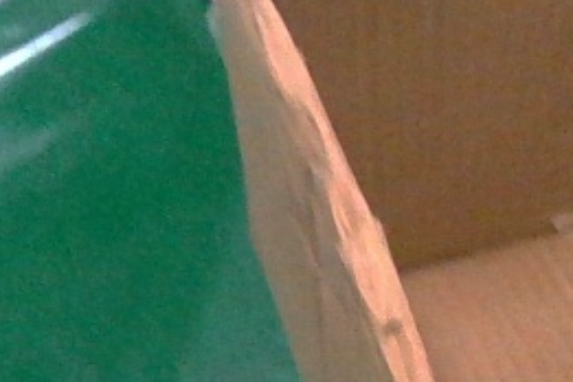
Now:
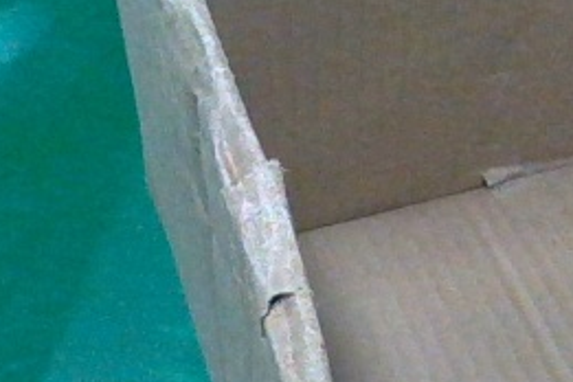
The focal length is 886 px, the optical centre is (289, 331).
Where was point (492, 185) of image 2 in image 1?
[561, 230]
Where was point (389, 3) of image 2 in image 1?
[463, 74]
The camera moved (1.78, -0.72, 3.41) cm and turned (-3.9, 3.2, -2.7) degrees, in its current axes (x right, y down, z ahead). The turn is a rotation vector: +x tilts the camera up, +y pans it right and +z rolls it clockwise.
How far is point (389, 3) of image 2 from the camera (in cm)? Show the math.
In image 1: (463, 74)
Lens distortion: small
Corrected for the turn = (463, 74) rotated by (3.9, -3.2, 2.7) degrees = (429, 18)
Disparity in x = 429 - 389 = 40 px
Pixels from centre = 429 - 289 = 140 px
Depth = (focal length × move right - pixels from centre × move ahead) / disparity = (886 × 1.78 - 140 × 3.41) / 40 = (1577.08 - 477.4) / 40 = 1099.68 / 40 = 27.5 cm
